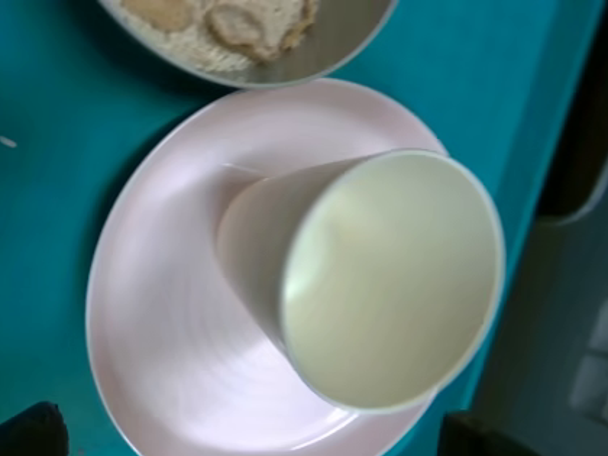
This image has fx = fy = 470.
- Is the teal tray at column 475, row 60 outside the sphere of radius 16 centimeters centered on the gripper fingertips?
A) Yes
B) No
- A) Yes
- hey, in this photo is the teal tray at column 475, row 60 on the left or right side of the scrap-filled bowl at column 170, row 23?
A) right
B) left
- A) right
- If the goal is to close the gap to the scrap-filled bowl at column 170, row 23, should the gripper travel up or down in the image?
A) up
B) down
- A) up
